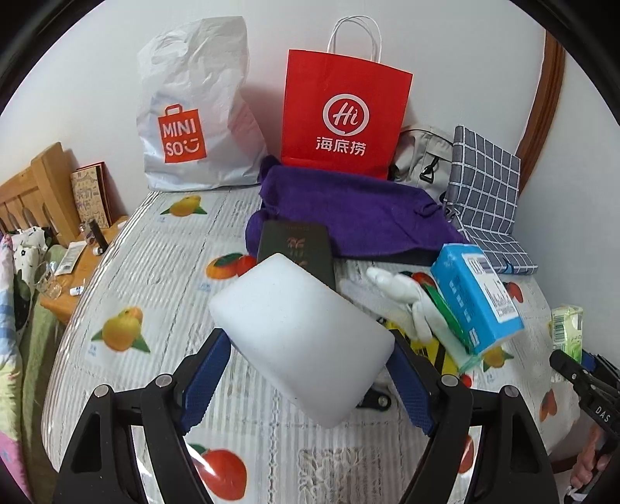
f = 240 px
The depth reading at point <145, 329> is 22.3 cm.
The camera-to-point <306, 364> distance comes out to 8.7 cm.
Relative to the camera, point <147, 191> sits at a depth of 57.2 cm.
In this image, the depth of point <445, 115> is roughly 43.5 cm.
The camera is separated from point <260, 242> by 25.3 cm.
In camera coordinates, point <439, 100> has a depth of 40.8 cm.
